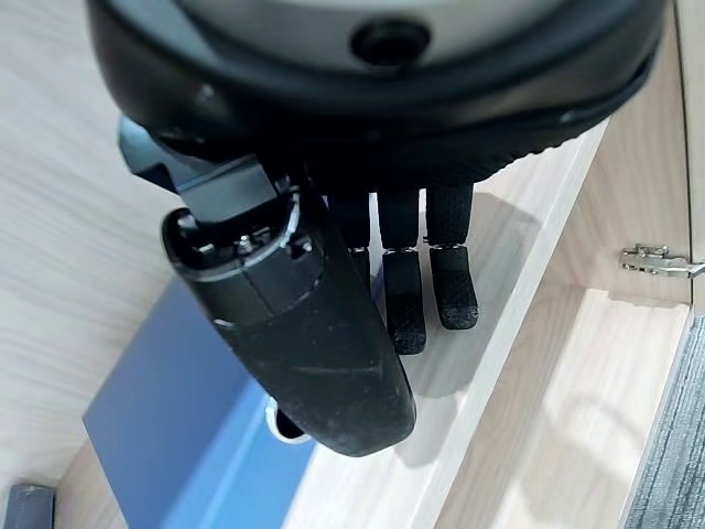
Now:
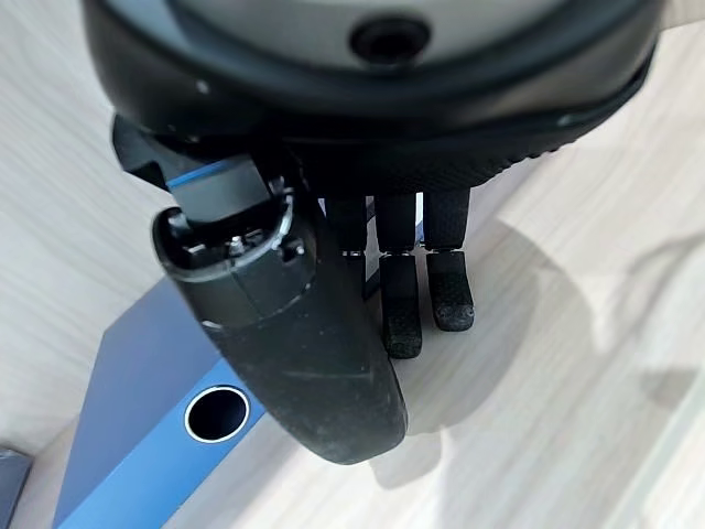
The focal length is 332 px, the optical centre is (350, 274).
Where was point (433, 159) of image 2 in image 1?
on the gripper
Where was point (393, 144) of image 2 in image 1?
on the gripper
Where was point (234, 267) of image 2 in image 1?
moved
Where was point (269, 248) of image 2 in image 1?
moved
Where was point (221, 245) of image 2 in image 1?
on the gripper
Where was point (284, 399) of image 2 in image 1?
on the gripper
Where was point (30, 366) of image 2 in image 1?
[33, 408]
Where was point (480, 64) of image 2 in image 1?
on the gripper
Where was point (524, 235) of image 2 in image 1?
hidden
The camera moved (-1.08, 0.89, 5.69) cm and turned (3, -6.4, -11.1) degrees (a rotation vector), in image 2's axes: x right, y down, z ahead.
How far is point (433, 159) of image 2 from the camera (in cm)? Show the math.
Same point in image 1: it moves with the camera, so can't triangulate
Depth by eye ≈ 6.2 cm
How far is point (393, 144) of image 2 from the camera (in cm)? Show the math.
Same point in image 1: it moves with the camera, so can't triangulate
Depth by eye ≈ 5.6 cm
